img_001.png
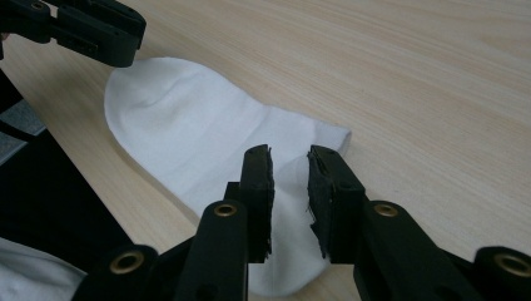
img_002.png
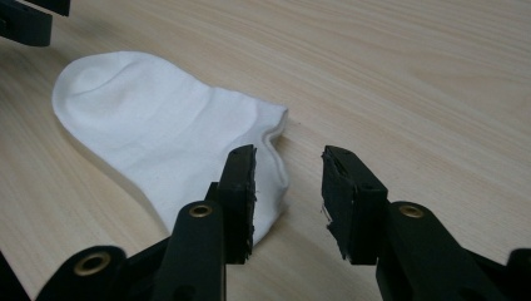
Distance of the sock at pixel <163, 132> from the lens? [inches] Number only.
7
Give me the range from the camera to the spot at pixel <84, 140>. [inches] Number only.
7
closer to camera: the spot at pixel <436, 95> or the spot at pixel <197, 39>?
spot at pixel <436, 95>
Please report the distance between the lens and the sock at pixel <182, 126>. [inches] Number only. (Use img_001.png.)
7
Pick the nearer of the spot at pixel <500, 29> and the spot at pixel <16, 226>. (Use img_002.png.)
spot at pixel <16, 226>
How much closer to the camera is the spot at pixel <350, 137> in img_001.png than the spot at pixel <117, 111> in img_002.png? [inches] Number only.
1
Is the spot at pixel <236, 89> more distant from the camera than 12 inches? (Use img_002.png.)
no
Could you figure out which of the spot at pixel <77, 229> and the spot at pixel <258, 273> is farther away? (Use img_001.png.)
spot at pixel <77, 229>
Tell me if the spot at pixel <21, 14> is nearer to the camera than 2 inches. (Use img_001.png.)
no
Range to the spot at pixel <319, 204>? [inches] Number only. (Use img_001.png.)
3
